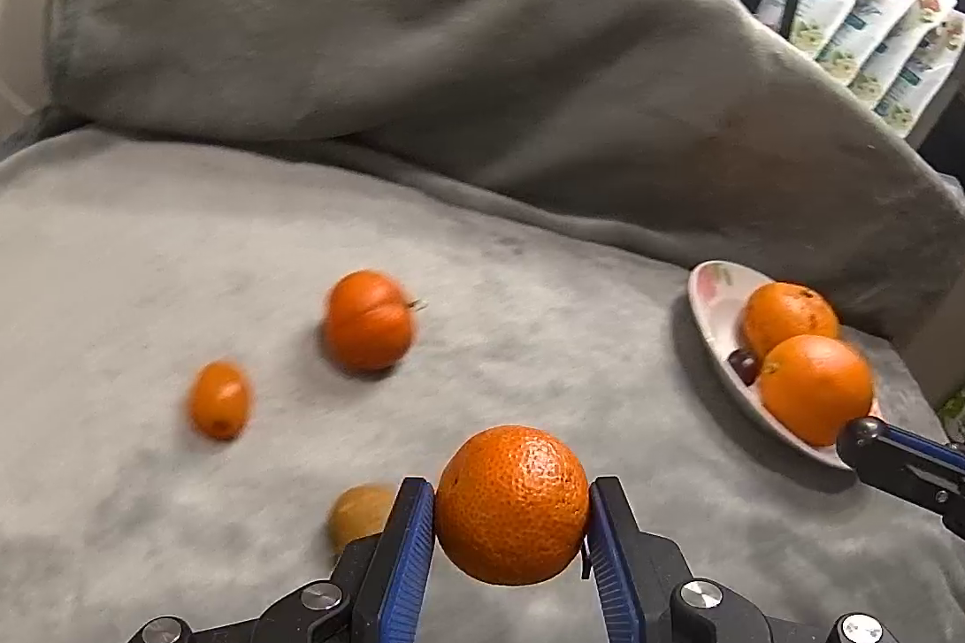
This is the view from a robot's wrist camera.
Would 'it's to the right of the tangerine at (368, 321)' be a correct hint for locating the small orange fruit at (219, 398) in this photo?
no
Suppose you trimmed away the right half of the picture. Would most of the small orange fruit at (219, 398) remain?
yes
